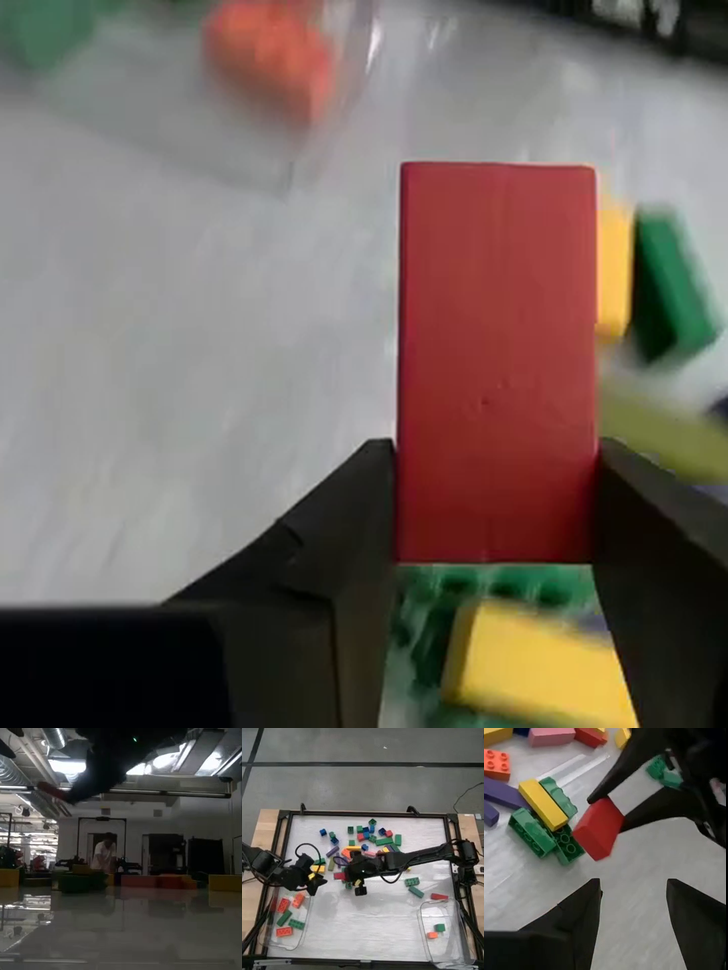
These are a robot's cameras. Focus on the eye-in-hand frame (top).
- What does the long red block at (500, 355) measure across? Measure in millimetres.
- 29 mm
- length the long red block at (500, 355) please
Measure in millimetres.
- 59 mm
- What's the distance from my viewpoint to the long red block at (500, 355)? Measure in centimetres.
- 9.7 cm
